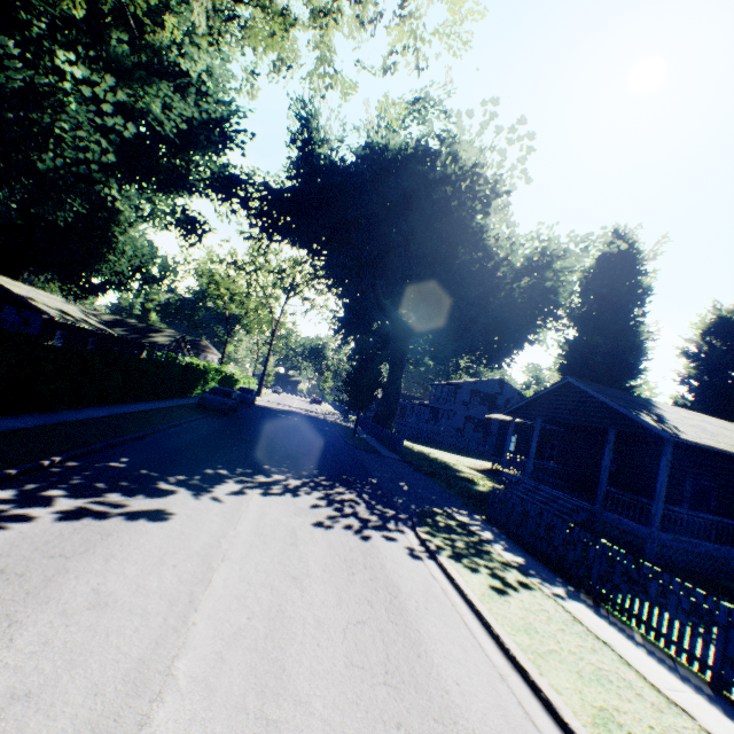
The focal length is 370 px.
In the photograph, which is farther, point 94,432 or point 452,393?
point 452,393

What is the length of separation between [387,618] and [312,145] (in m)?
33.5

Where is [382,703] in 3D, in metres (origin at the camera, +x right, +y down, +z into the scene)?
(0.16, 3.58, 3.91)

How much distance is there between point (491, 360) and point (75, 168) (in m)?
32.4

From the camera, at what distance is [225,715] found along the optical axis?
334 centimetres

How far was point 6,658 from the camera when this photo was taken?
3.35m

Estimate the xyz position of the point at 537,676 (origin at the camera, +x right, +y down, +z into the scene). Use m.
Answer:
(2.25, 4.08, 4.85)

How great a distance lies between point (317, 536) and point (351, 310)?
106ft

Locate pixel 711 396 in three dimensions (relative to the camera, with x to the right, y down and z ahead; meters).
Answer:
(25.96, 2.20, 27.64)

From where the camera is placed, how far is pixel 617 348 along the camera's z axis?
2673 centimetres

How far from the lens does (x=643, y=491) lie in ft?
61.9

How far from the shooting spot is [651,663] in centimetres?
591

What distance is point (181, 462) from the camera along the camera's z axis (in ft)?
35.8

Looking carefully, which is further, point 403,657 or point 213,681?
point 403,657

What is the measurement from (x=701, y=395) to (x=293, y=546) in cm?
3419

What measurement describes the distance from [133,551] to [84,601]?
4.38ft

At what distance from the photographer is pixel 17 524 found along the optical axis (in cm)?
557

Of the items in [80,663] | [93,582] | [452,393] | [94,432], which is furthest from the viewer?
[452,393]

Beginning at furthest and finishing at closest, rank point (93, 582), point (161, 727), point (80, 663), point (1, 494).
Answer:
point (1, 494) → point (93, 582) → point (80, 663) → point (161, 727)

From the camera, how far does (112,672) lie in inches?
137

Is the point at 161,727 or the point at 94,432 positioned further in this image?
the point at 94,432

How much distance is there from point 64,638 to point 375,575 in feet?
15.1

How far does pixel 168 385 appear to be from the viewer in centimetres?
2423
